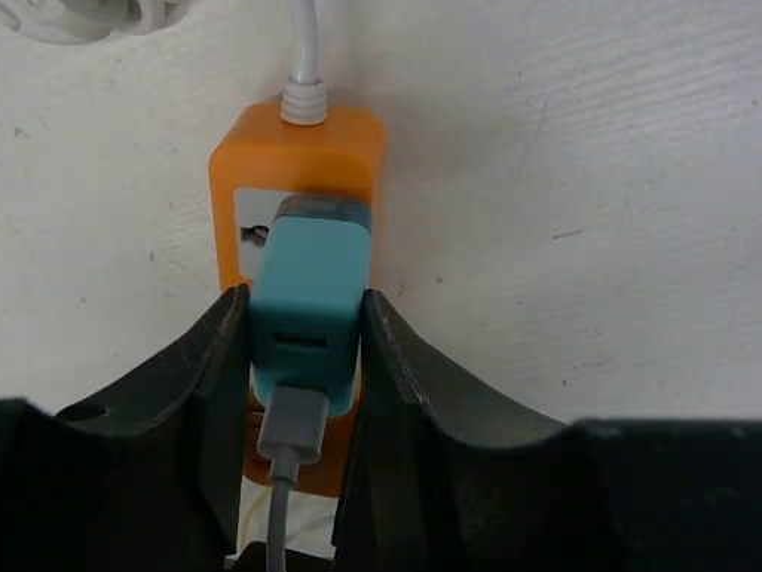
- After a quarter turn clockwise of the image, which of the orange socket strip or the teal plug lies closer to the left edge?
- the teal plug
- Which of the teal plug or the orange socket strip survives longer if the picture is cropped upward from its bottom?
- the orange socket strip
